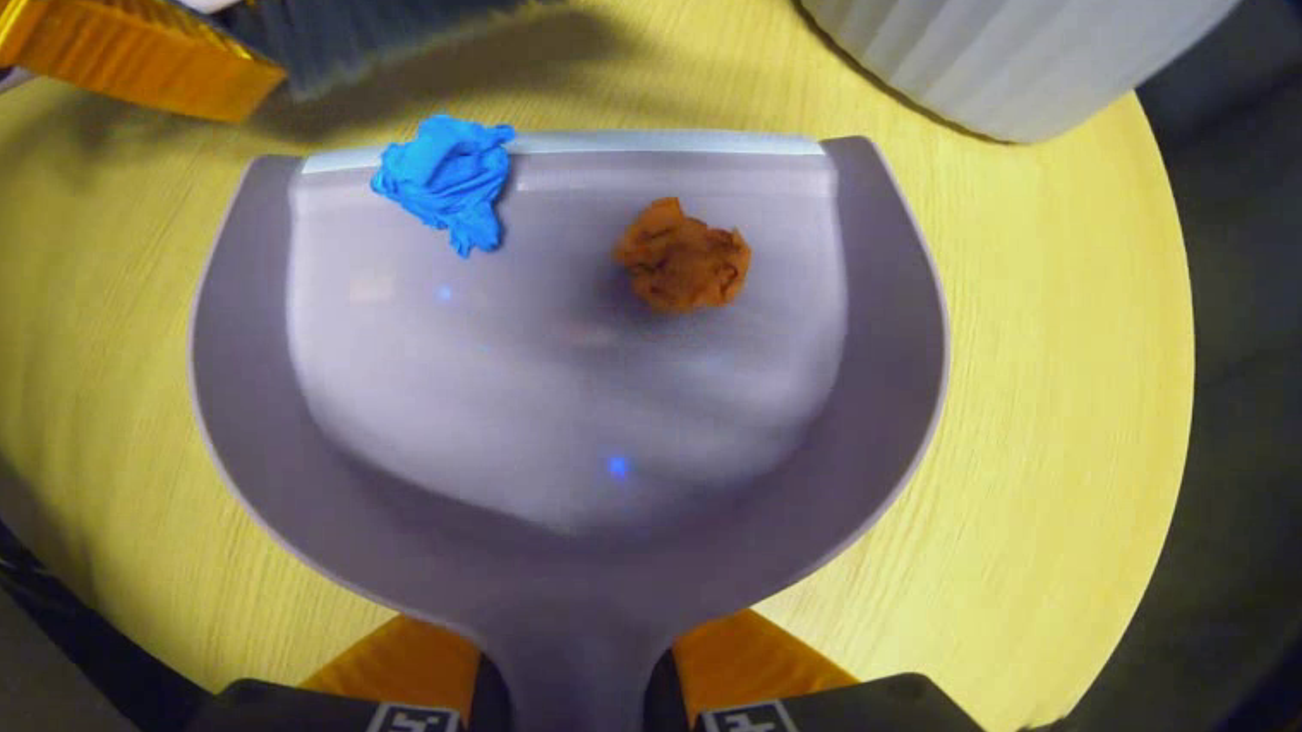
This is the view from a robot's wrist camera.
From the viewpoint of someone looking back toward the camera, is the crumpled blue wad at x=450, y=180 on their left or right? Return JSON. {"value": "right"}
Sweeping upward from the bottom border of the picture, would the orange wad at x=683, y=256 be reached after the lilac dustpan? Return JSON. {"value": "yes"}
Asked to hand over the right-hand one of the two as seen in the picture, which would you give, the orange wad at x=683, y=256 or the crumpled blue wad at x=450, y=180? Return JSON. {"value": "the orange wad"}
